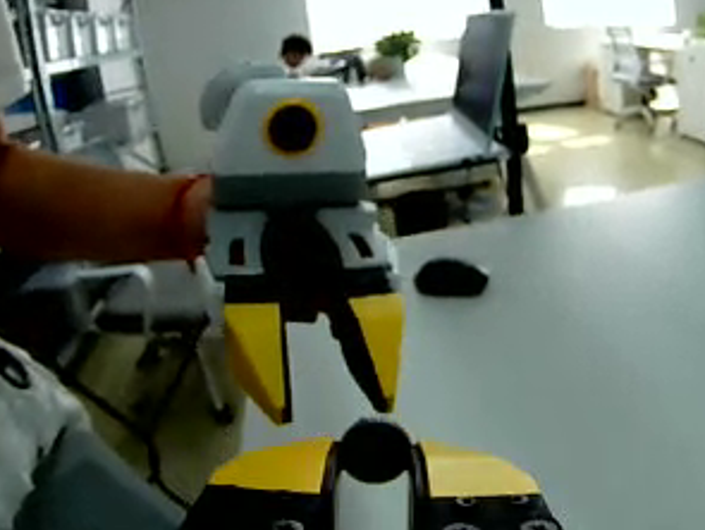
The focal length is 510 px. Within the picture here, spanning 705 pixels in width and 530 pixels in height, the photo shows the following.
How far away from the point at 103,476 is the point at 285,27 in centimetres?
430.3

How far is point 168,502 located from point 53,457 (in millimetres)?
104

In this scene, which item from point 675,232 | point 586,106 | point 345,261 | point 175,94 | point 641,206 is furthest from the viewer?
point 586,106

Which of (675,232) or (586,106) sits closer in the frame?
(675,232)

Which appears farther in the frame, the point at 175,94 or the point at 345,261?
the point at 175,94

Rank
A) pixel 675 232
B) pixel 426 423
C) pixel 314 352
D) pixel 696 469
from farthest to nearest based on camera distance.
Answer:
1. pixel 675 232
2. pixel 314 352
3. pixel 426 423
4. pixel 696 469

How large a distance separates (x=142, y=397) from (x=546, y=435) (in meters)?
1.548

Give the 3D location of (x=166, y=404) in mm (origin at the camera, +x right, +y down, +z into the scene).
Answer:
(-619, 481, 1579)

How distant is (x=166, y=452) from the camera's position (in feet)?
4.667

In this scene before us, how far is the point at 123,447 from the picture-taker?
1.416 metres

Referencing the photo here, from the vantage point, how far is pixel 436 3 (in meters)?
3.945

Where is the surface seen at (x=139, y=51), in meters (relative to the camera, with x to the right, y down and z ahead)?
(-1.384, -1.335, 2.839)

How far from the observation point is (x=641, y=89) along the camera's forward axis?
3595mm

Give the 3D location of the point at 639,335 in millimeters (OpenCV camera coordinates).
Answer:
(318, 88, 501)

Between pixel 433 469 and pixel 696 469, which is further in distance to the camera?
pixel 696 469

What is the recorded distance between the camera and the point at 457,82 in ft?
3.514

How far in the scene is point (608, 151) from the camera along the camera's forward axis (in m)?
3.310

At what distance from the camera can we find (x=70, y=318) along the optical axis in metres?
1.594

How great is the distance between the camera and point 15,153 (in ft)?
1.129

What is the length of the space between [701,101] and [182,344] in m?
3.751

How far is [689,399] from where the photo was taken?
1.304ft

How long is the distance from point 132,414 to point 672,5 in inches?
224.99

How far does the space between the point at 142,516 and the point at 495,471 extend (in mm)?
321
